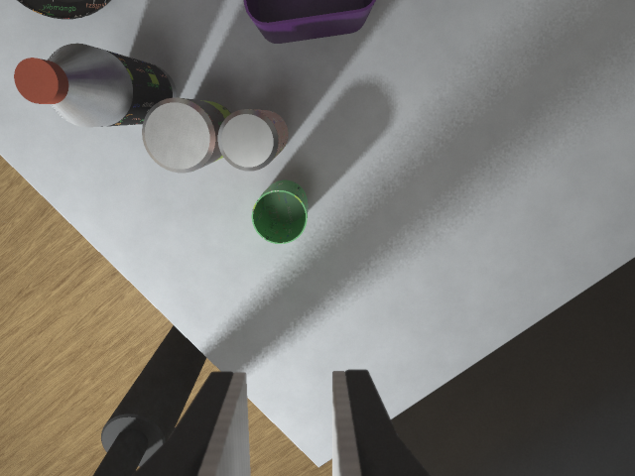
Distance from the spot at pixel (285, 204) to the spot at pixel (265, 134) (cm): 15.8 cm
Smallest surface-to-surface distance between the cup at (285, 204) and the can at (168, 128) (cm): 5.8 cm
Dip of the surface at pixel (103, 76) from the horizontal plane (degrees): 64 deg
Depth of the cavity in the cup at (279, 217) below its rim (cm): 7.6 cm
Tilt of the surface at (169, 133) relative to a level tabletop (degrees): 0 deg
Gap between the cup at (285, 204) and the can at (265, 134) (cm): 2.8 cm
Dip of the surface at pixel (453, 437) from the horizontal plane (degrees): 90 deg
